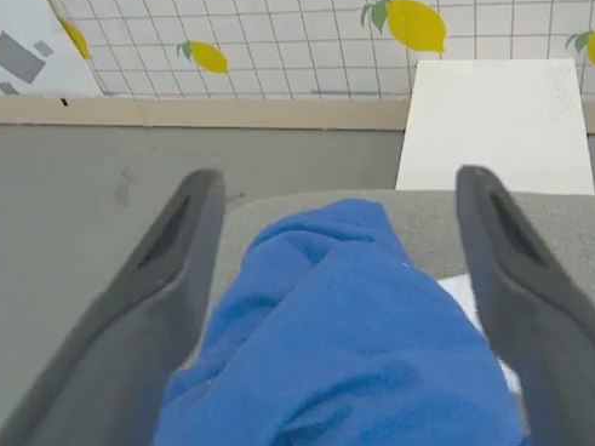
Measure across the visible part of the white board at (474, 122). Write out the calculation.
Actual size: about 19.4 cm
Opposite edges: (407, 122), (584, 122)
Size in pixels = 584 - 407 = 177 px
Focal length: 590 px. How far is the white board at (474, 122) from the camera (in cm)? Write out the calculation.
Depth = focal length * actual size / size in pixels = 590 * 19.4 / 177 = 64.7 cm
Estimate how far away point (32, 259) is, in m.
0.823
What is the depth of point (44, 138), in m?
1.023
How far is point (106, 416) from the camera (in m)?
0.066
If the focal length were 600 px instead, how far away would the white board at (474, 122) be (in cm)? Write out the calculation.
Depth = focal length * actual size / size in pixels = 600 * 19.4 / 177 = 65.8 cm
